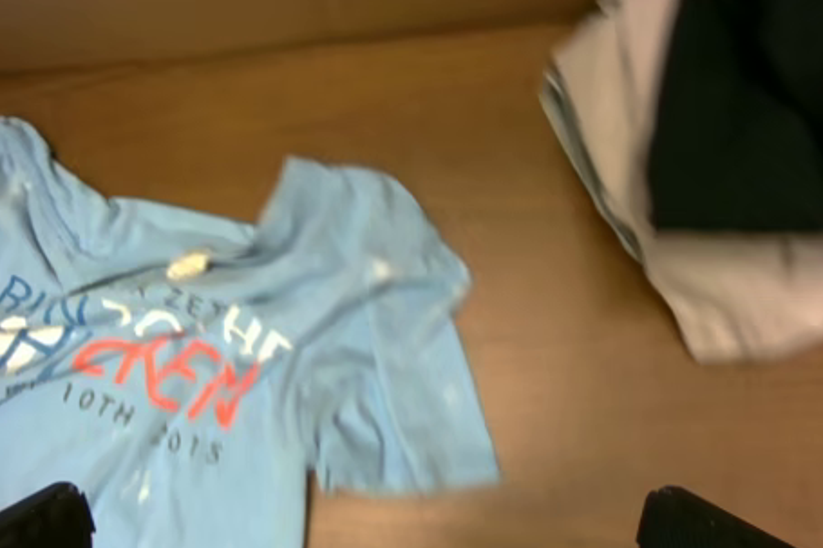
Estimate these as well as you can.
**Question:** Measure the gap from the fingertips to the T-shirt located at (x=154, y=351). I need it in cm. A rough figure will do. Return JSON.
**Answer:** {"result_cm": 38}

